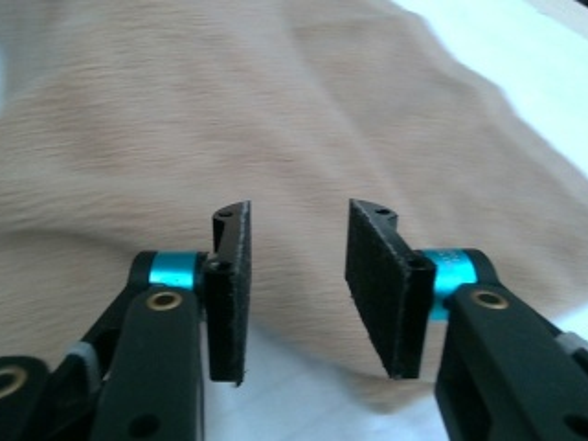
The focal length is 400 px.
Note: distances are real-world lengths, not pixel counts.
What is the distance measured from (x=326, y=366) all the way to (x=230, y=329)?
0.112 meters

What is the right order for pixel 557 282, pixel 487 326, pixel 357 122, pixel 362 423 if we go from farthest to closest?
pixel 357 122
pixel 557 282
pixel 362 423
pixel 487 326

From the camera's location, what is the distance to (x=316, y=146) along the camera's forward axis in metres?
0.240

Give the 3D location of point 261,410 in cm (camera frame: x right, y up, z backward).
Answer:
(-1.4, -8.0, -16.6)

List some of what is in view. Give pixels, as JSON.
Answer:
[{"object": "towel", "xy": [237, 118]}]

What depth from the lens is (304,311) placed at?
0.586ft

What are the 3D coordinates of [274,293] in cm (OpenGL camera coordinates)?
(-0.9, -3.3, -18.1)

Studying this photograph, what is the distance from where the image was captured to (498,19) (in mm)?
332

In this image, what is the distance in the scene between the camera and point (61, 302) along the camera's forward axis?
175 millimetres

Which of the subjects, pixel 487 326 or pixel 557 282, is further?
pixel 557 282

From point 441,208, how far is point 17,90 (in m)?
0.274

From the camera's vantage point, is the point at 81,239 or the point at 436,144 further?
the point at 436,144

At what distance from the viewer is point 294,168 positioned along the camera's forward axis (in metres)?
0.229

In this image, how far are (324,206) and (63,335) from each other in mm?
142

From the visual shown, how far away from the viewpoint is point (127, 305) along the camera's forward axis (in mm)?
73

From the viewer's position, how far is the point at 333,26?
302 mm

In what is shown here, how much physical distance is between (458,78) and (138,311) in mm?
288

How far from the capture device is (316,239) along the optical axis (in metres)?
0.206
